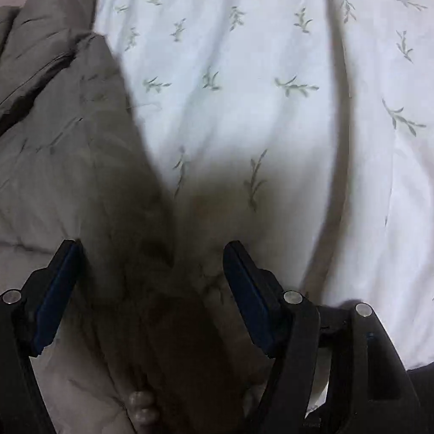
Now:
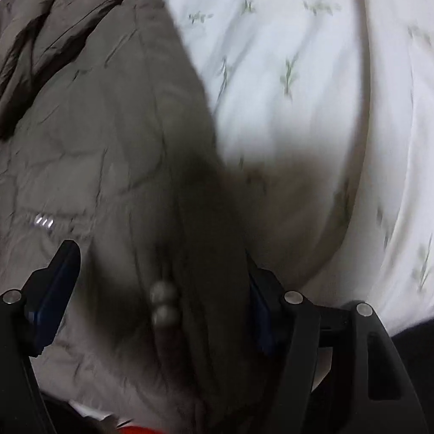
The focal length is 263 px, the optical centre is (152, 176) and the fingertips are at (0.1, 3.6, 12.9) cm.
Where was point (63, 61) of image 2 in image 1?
[12, 119]
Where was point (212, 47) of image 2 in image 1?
[168, 128]
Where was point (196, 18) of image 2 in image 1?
[151, 85]
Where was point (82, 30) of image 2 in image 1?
[30, 90]
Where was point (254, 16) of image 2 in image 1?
[218, 94]
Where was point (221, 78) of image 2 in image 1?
[179, 172]
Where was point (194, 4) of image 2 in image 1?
[149, 65]
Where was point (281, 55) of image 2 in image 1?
[246, 152]
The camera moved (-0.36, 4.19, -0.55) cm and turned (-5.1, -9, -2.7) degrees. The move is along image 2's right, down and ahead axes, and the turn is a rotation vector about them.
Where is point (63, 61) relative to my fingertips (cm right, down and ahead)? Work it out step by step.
Same point in image 1: (12, 119)
Lens distortion: too large to triangulate
Depth ≈ 27.5 cm
Right of the camera ≈ -10.4 cm
Down from the camera ≈ -13.5 cm
From the fingertips = (right, down, depth) − fingertips = (-10.4, -13.5, 27.5) − (0.1, 3.6, 12.9) = (-10.5, -17.1, 14.6) cm
Would the fingertips close on that exact spot? no
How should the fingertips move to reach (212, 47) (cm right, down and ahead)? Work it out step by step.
Same point in image 1: (168, 128)
Lens distortion: too large to triangulate
Depth ≈ 14.7 cm
Right of the camera ≈ 3.8 cm
Down from the camera ≈ -8.0 cm
From the fingertips = (right, down, depth) − fingertips = (3.8, -8.0, 14.7) − (0.1, 3.6, 12.9) = (3.7, -11.6, 1.8) cm
Would the fingertips close on that exact spot? no
